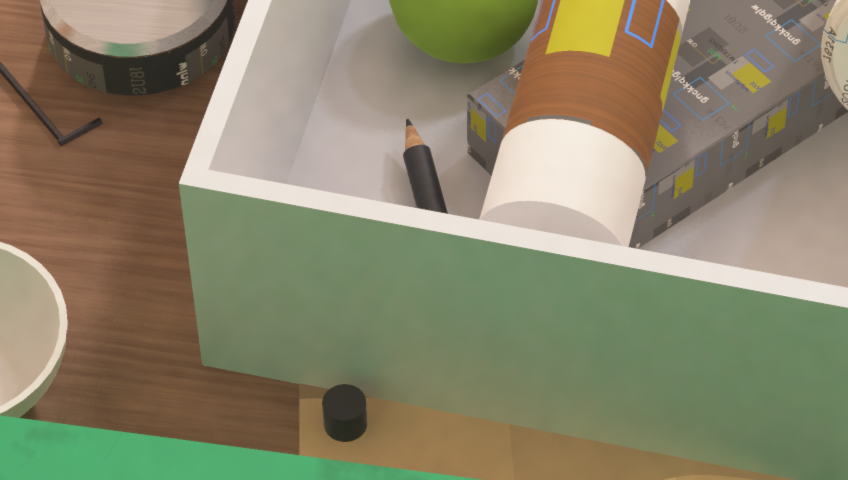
What's the depth of the spot at pixel (758,242) in this frame?
~1.26 metres
How far is the hex key at (42,115) away from the cap at (344,413)?
~0.22 metres
Range to the cap at (344,413)?
~1.19 metres
How far is the hex key at (42,115) from where the picture was taken?
~1.31 metres
Depth of the spot at pixel (250,32) from the viewer?
~1.18 metres
